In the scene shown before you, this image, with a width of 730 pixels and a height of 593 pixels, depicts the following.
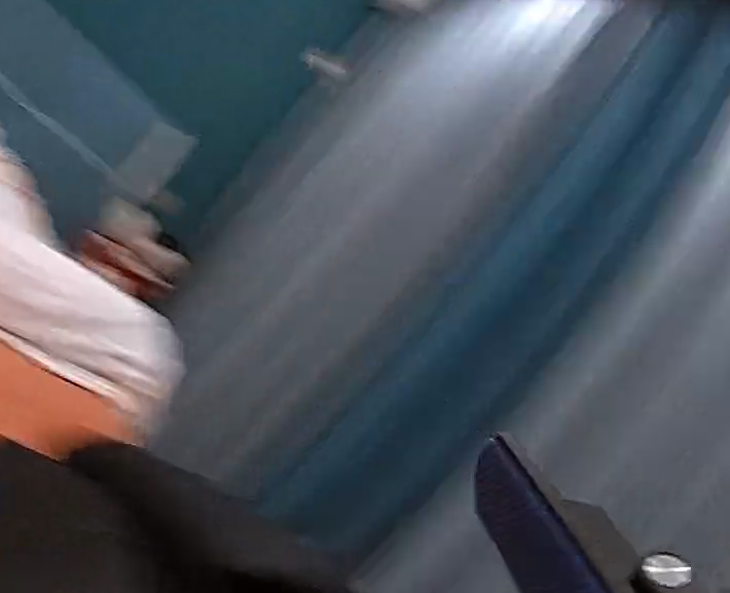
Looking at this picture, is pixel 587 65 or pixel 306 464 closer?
pixel 306 464

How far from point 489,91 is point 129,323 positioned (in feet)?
4.249

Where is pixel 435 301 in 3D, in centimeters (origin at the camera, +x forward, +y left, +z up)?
(156.0, -17.4, -1.3)

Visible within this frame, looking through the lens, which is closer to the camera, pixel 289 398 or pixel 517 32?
pixel 289 398

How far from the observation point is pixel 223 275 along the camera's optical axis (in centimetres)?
212.3

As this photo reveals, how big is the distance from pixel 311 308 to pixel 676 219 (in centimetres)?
102.1

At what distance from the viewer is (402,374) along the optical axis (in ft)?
4.641

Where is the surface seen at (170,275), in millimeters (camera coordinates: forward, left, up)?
(2211, 699, 73)

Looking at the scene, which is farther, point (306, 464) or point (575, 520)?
point (306, 464)

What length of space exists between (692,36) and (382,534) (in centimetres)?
147.2

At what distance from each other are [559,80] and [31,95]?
5.191ft

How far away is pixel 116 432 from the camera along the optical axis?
1093 millimetres

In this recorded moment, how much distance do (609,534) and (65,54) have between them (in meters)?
2.041

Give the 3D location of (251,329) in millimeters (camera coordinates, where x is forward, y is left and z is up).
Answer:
(1896, 341, -100)

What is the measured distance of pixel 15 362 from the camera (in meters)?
0.967

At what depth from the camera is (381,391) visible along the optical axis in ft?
4.656

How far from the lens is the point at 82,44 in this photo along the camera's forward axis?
1.747 m

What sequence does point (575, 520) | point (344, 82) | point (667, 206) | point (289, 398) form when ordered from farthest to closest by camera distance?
point (344, 82), point (289, 398), point (667, 206), point (575, 520)

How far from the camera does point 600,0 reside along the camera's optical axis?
1818mm

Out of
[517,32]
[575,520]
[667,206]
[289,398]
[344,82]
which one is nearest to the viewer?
[575,520]

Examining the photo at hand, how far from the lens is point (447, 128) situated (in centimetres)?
190.7

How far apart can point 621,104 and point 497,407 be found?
83.3cm

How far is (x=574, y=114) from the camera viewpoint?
162.3 centimetres
